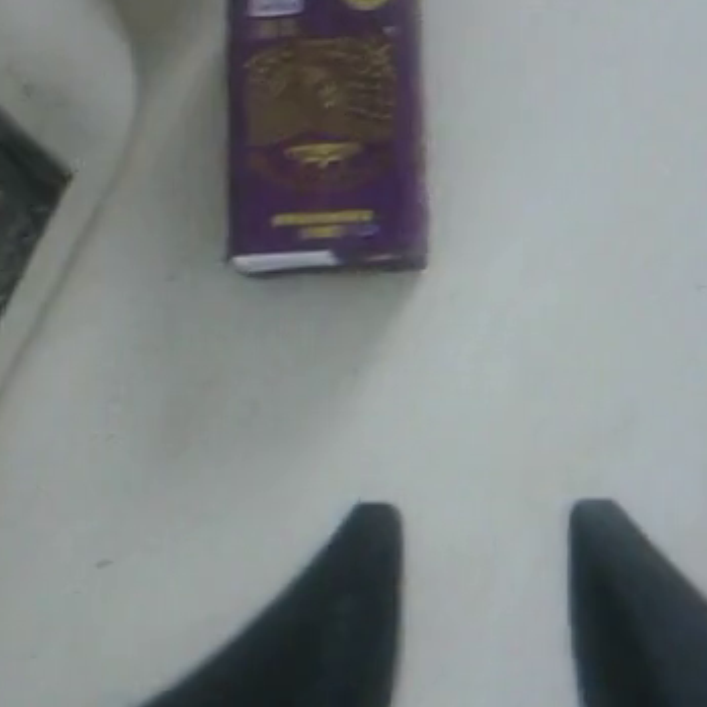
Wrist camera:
Going 0.2 meters along the direction the fingers point: short of the purple carton located at (325, 47) still? True or false?
Answer: false
what correction lines the end effector up with the purple carton located at (325, 47)? horizontal and vertical
Answer: 0.043 meters left, 0.063 meters up
